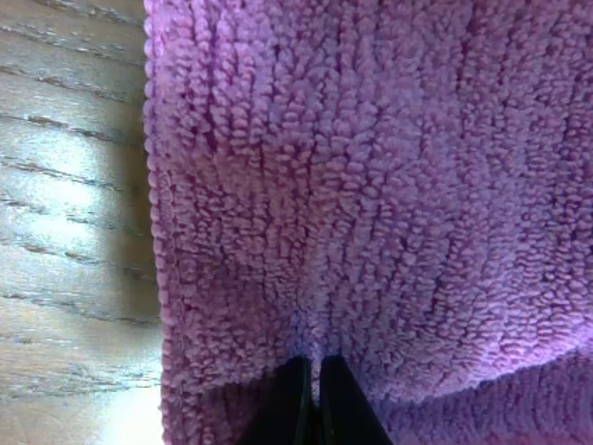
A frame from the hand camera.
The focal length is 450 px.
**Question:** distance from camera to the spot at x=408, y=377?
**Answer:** 0.091 m

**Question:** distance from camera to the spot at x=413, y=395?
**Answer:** 0.095 m

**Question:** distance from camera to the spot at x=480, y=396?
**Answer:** 0.099 m

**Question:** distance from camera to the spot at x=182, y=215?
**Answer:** 0.076 m

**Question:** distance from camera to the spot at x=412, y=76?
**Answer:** 0.072 m

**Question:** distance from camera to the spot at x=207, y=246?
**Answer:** 0.079 m

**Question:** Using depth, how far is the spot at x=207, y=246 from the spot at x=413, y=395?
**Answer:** 0.054 m

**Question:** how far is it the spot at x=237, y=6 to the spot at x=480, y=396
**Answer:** 0.092 m

